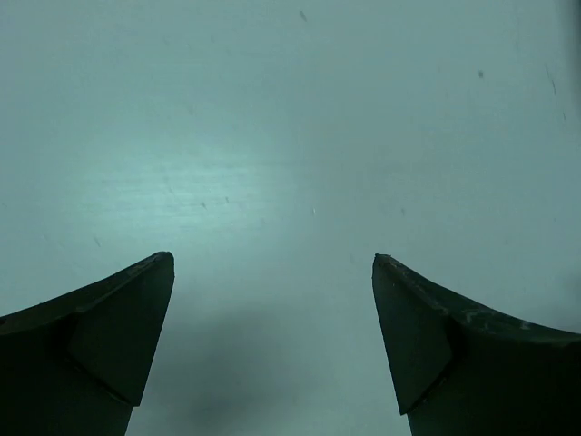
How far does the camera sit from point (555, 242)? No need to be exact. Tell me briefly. I'd say 386mm.
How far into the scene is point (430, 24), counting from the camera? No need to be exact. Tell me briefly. Close to 365mm.
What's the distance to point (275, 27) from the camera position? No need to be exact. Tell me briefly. Roughly 309mm.
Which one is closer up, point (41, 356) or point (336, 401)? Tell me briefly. Point (41, 356) is nearer.
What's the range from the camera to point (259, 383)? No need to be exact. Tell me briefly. Point (259, 383) sits about 273mm away.
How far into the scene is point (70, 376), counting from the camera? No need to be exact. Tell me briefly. Depth: 80mm.
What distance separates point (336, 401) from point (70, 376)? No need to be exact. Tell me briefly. 255mm
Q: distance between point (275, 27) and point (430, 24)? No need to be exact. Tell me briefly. The distance is about 173mm.
